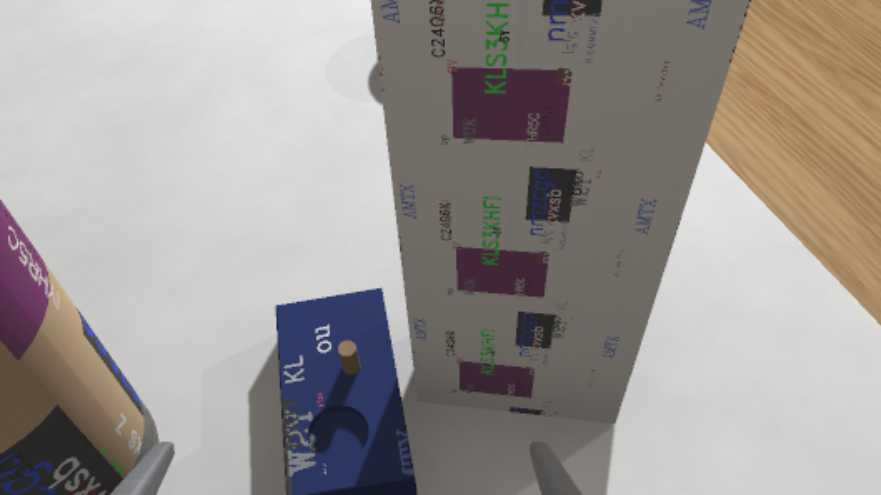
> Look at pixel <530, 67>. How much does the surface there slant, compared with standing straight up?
0°
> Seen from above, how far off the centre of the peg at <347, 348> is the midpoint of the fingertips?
5 centimetres
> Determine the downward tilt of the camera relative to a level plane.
49°
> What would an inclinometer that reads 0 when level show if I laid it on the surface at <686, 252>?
0°
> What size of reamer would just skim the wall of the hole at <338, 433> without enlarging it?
2 centimetres
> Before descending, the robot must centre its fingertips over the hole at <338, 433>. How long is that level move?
3 centimetres
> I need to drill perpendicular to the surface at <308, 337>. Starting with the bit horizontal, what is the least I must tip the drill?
90°
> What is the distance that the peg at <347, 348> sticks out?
1 centimetre
